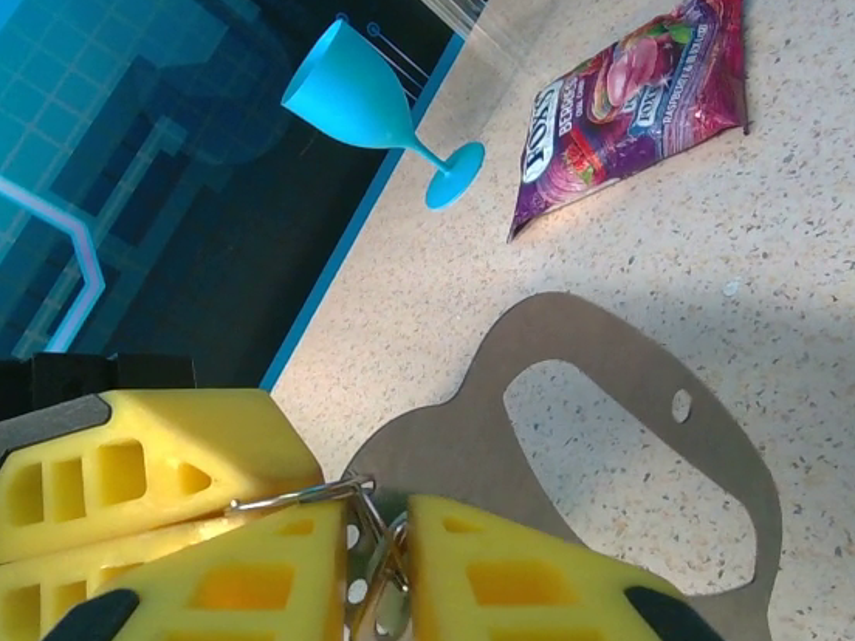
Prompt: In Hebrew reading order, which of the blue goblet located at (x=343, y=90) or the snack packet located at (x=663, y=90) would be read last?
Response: the blue goblet

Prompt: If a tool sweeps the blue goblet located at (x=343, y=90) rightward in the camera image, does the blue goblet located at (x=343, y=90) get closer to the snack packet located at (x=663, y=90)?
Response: yes

